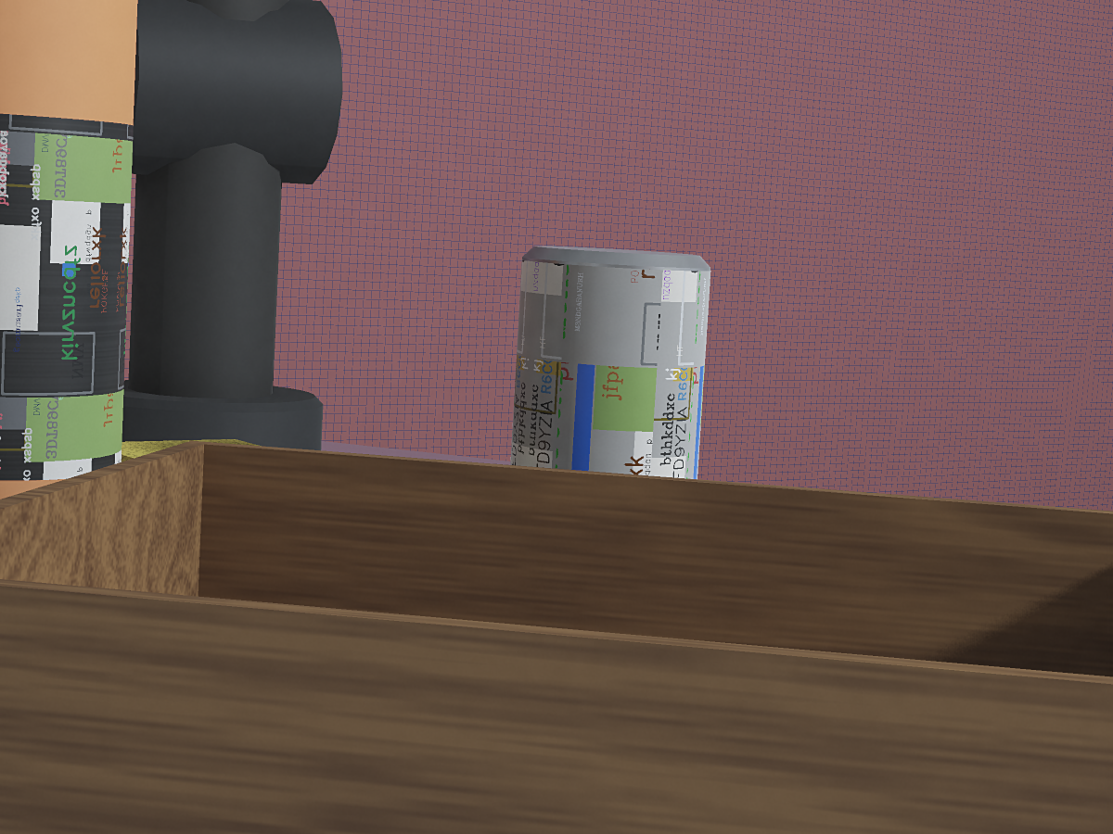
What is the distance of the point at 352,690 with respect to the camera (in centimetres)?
39.1

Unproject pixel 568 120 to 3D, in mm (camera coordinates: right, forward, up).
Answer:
(20, 3618, 515)

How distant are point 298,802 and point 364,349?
3.079 metres

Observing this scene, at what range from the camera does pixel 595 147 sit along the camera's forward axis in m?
3.655

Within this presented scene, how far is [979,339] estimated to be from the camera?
4201 mm

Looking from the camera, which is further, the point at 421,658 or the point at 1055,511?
the point at 1055,511

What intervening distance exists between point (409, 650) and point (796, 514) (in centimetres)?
24.4

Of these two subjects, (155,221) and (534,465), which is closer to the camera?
(534,465)

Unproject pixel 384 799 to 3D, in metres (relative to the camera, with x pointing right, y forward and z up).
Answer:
(-0.032, 0.392, -0.072)

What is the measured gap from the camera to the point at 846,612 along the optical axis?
2.006 feet

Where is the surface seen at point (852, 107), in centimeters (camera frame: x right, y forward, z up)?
(56.1, 395.5, 58.8)

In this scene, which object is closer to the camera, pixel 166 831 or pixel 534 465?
pixel 166 831

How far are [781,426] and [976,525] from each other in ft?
11.029

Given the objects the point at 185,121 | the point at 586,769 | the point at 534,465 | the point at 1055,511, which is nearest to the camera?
the point at 586,769

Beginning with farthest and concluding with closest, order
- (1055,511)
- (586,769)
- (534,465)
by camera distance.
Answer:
(534,465), (1055,511), (586,769)

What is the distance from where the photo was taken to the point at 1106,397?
4417mm

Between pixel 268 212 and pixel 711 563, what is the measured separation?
46.4 centimetres

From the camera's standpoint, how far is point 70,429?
26.45 inches

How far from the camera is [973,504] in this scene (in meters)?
0.603

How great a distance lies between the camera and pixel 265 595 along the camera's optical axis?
0.639 m

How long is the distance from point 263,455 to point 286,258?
2.761 meters

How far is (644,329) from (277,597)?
0.510 feet

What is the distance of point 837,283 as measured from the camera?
398.4 cm
